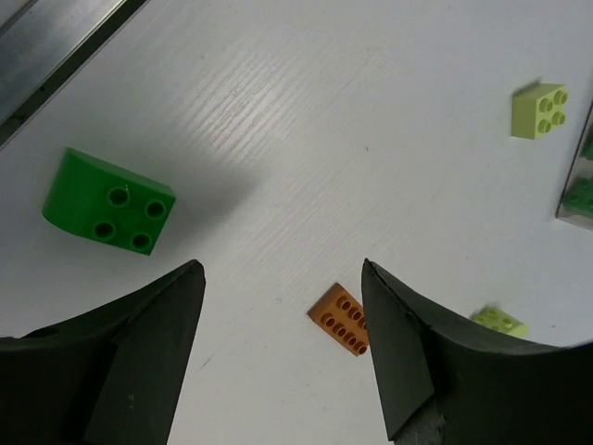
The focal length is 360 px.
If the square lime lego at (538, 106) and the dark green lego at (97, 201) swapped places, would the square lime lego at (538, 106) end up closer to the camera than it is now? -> yes
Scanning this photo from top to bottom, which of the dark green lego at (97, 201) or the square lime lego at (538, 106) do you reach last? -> the dark green lego
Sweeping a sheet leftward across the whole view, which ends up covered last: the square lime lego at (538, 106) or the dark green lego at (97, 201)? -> the dark green lego
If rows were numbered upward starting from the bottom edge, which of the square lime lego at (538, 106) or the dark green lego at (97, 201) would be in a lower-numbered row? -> the dark green lego
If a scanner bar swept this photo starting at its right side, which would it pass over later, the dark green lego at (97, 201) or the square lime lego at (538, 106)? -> the dark green lego
